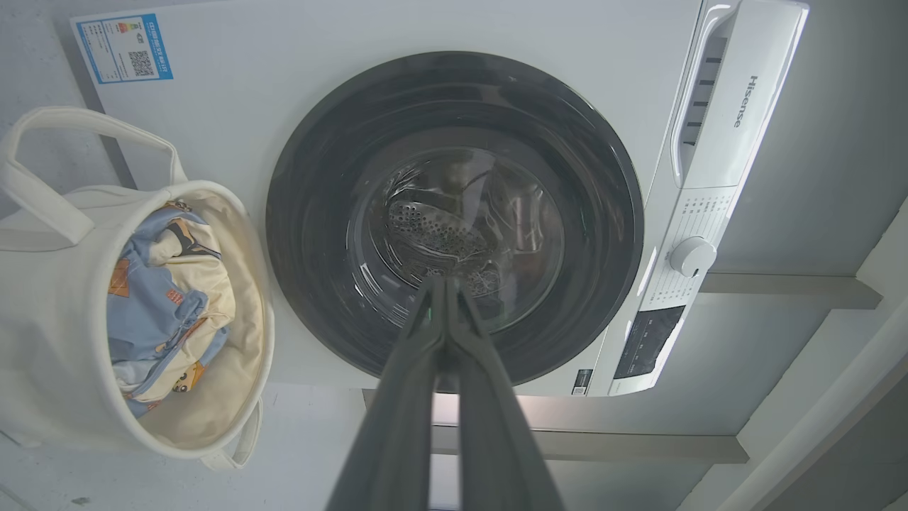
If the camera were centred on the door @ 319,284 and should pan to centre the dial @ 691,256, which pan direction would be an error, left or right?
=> Left
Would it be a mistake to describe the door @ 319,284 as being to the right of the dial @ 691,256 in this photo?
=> Yes
